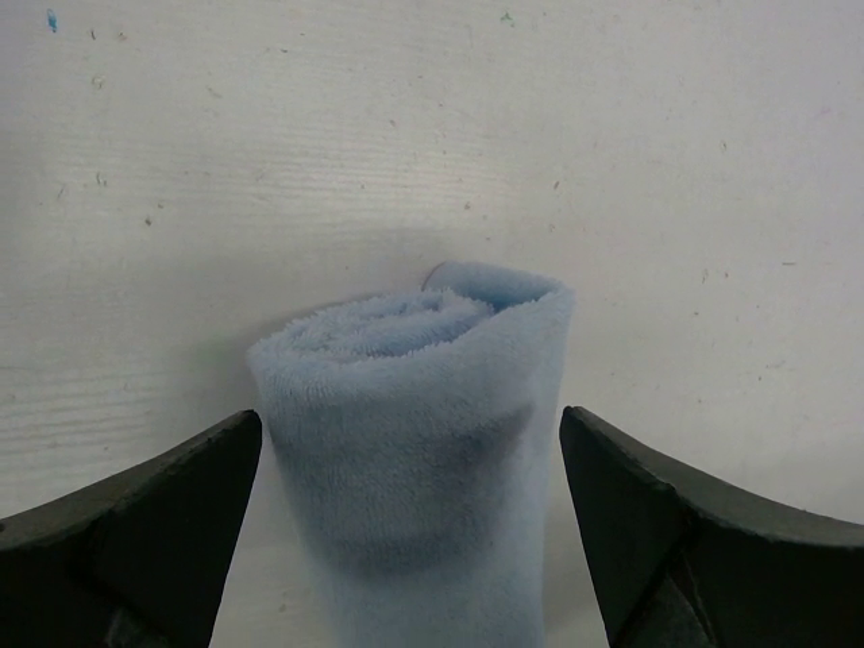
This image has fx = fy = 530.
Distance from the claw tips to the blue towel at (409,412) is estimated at 0.6 centimeters.
